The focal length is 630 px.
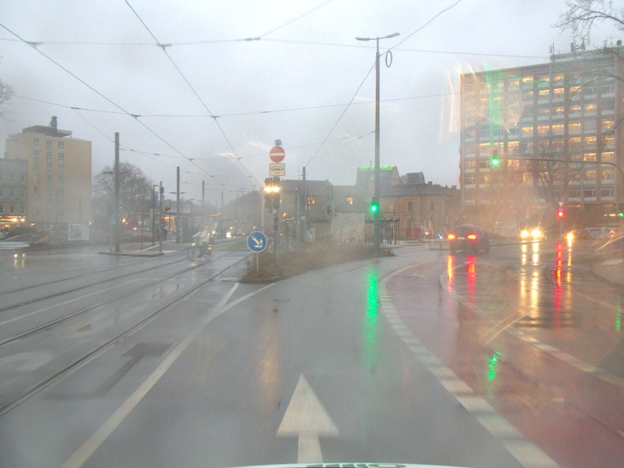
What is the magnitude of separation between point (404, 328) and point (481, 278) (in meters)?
35.7

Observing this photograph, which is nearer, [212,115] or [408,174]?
[212,115]

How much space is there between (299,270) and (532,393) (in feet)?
42.3

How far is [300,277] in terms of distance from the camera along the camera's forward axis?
18.9 meters

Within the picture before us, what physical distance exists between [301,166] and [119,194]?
20676mm

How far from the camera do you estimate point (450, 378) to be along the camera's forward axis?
696 centimetres

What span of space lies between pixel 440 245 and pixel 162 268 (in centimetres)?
3044

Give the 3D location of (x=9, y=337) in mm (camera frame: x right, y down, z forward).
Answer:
(-4511, 1465, 9485)

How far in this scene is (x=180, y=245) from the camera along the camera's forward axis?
18.6m

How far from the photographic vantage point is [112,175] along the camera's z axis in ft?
131

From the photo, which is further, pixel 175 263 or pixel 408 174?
pixel 408 174

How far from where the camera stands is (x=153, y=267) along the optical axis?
18.5 meters

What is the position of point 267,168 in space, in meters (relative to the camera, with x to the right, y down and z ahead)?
(-1.62, -2.30, 23.16)

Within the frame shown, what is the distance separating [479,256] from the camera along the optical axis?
44.8 m

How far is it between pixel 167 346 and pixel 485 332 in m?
5.06

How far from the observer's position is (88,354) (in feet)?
26.0

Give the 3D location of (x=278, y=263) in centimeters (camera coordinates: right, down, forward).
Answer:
(-100, 84, 1884)

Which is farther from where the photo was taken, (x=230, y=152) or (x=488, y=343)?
(x=230, y=152)

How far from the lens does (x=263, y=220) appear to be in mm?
23167

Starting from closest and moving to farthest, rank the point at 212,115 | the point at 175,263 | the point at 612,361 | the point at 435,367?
the point at 435,367, the point at 612,361, the point at 175,263, the point at 212,115

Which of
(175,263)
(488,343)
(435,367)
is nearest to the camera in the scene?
(435,367)

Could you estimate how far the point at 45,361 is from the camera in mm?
7568

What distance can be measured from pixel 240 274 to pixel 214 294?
0.93 meters
